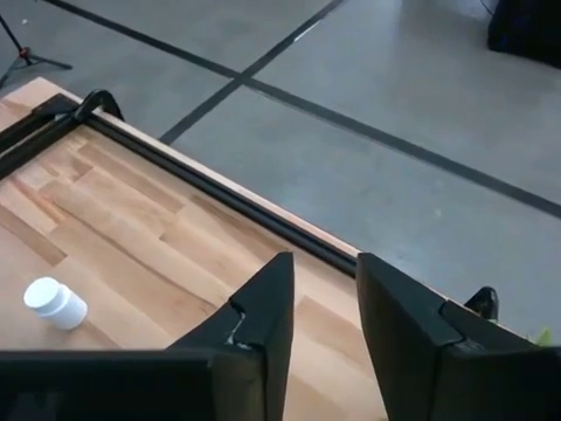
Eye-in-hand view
camera range to the spot at pixel <82, 150> = 26 inches
depth reading for the spot at pixel <417, 140> = 74 inches
the spot at pixel <454, 193> depth (from camera) = 66 inches
the spot at pixel <151, 216> z-depth = 22 inches
d(the spot at pixel <454, 193>, the spot at pixel <151, 216>) = 58 inches
farther object (the spot at pixel <307, 330> | the spot at pixel <415, 388>) = the spot at pixel <307, 330>
